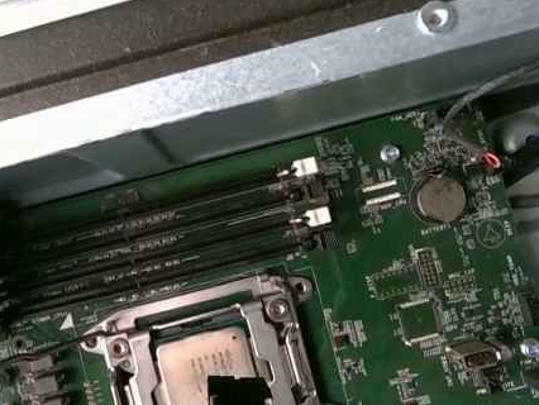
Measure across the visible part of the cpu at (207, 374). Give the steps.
Physical size ≈ 4.0 cm
Endpoints: (161, 387), (253, 363)
Apparent size = √((253 - 161)² + (387 - 363)²) = 95 px
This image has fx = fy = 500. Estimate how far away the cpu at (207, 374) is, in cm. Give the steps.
Depth = focal length · physical size / apparent size = 500 · 4.0 / 95 = 21.1 cm
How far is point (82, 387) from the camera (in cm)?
21.8
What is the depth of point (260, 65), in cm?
7.1
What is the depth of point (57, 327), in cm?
21.9
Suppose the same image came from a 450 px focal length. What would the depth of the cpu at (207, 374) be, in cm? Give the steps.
Depth = focal length · physical size / apparent size = 450 · 4.0 / 95 = 18.9 cm
